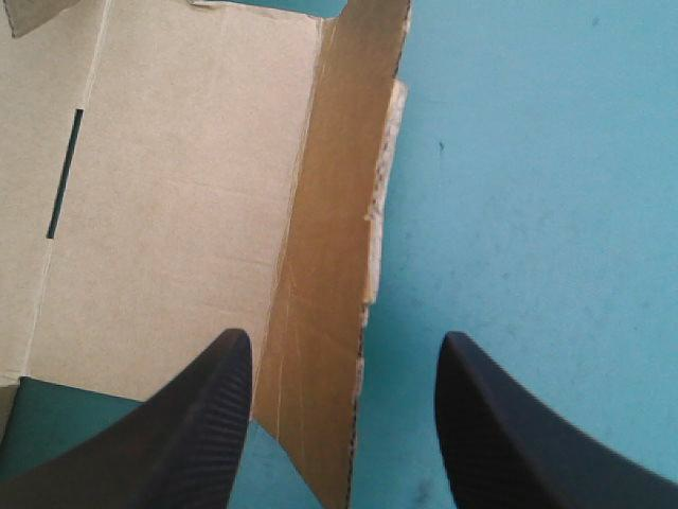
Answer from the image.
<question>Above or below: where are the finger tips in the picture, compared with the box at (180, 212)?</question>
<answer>Below</answer>
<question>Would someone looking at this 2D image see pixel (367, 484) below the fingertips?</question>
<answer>Yes</answer>
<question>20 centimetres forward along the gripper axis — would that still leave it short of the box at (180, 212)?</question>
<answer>No</answer>
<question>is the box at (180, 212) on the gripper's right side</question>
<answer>No</answer>
